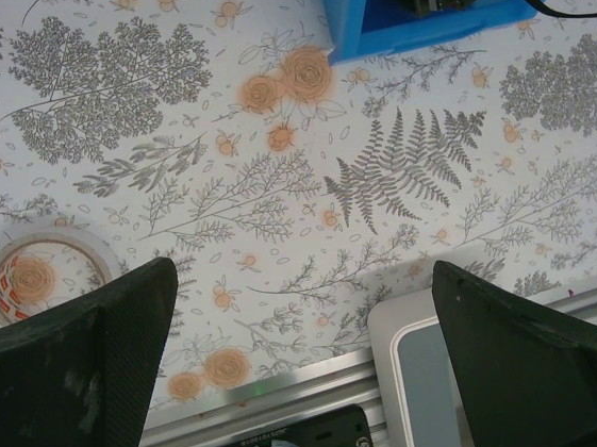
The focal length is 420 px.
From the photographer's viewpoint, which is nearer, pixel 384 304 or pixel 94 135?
pixel 94 135

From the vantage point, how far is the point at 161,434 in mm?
388

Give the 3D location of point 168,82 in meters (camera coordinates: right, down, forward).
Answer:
(-0.102, -0.111, 0.325)

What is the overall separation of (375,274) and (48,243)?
27.9 centimetres

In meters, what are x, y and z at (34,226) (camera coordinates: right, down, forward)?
(-0.211, 0.002, 0.331)

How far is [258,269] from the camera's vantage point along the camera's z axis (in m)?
0.367

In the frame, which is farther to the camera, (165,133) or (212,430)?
(212,430)

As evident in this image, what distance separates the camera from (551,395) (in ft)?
0.271

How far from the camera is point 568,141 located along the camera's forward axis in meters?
0.388

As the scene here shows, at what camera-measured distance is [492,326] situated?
0.349ft

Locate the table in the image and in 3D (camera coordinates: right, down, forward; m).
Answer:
(282,226), at (-0.014, 0.002, 0.362)

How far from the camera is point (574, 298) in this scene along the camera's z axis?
426 mm

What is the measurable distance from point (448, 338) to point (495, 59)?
31.5 centimetres

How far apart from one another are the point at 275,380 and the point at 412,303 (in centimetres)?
14.6

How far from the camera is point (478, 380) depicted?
114mm

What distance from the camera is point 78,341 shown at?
81 millimetres

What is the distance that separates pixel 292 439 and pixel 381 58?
14.00 inches
